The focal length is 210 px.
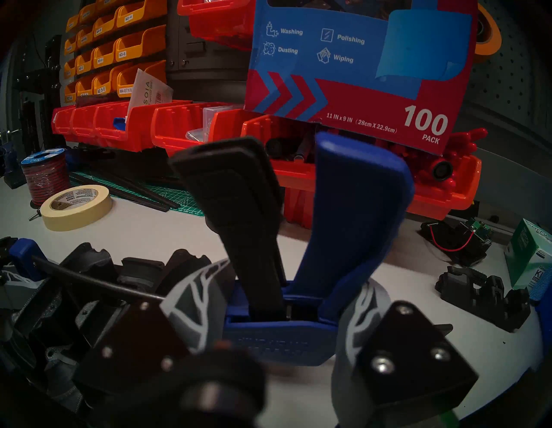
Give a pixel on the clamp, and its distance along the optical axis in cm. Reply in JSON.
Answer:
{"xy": [269, 329], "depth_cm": 9.8}

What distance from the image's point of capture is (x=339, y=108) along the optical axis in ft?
0.543

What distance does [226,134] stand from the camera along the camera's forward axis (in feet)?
0.865

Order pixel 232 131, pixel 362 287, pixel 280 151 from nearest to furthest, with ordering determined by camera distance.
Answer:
1. pixel 362 287
2. pixel 280 151
3. pixel 232 131

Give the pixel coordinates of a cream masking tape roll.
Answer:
(76, 206)

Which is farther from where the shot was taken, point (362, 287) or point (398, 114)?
point (398, 114)

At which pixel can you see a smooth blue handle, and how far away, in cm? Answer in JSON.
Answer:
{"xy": [358, 215], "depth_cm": 6.9}

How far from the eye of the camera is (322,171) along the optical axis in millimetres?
63

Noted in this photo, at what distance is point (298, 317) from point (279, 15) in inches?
8.41

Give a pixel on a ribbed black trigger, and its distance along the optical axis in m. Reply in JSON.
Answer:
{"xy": [235, 209], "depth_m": 0.064}

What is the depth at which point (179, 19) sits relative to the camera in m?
0.355

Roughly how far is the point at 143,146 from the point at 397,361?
1.320ft

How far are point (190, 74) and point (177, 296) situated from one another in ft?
1.579

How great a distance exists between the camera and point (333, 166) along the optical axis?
6.1cm

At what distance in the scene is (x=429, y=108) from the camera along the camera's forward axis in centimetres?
14.3

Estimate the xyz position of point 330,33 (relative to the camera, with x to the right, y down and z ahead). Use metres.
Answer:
(0.044, -0.135, 0.139)

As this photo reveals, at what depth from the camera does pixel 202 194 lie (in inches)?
2.46

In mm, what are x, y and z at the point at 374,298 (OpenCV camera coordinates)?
(44, 38, 86)

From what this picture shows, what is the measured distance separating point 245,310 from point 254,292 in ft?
0.069

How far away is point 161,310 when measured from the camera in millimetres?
69

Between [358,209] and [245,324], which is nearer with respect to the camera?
[358,209]
